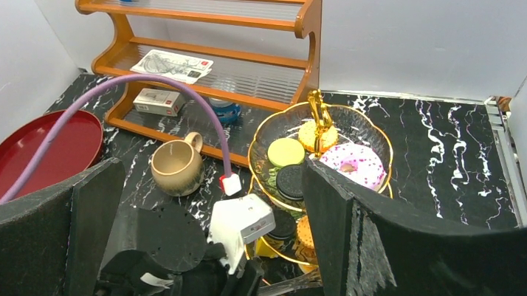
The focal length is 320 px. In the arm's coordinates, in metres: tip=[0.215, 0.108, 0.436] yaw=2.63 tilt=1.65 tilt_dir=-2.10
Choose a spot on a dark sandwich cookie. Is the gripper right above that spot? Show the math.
Dark sandwich cookie: pixel (290, 181)
Spot straight below the gripper: below the picture
Offset right in the picture ≈ 0.045 m
Offset up in the picture ≈ 0.115 m
Picture right, in the arm's axes = (cos(yaw), sin(yaw)) = (cos(2.63), sin(2.63)) = (-0.872, 0.490)
Picture up, in the arm's axes = (-sin(yaw), cos(yaw)) = (-0.490, -0.872)
Move = offset right × picture right + offset up × picture up = 0.045 × (-0.872, 0.490) + 0.115 × (-0.490, -0.872) = (-0.096, -0.078) m
Goal = tip + move = (0.215, 0.108) + (-0.096, -0.078) = (0.119, 0.030) m
Length of the move = √((-0.096)² + (-0.078)²) = 0.124 m
Lined up (within 0.02 m)? 0.124 ≥ 0.02, so no
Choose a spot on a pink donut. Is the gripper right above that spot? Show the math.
Pink donut: pixel (352, 162)
Spot straight below the gripper: below the picture
Offset right in the picture ≈ 0.111 m
Offset up in the picture ≈ 0.114 m
Picture right, in the arm's axes = (cos(yaw), sin(yaw)) = (cos(2.63), sin(2.63)) = (-0.872, 0.490)
Picture up, in the arm's axes = (-sin(yaw), cos(yaw)) = (-0.490, -0.872)
Move = offset right × picture right + offset up × picture up = 0.111 × (-0.872, 0.490) + 0.114 × (-0.490, -0.872) = (-0.153, -0.045) m
Goal = tip + move = (0.215, 0.108) + (-0.153, -0.045) = (0.062, 0.063) m
Length of the move = √((-0.153)² + (-0.045)²) = 0.159 m
Lined up (within 0.02 m)? 0.159 ≥ 0.02, so no
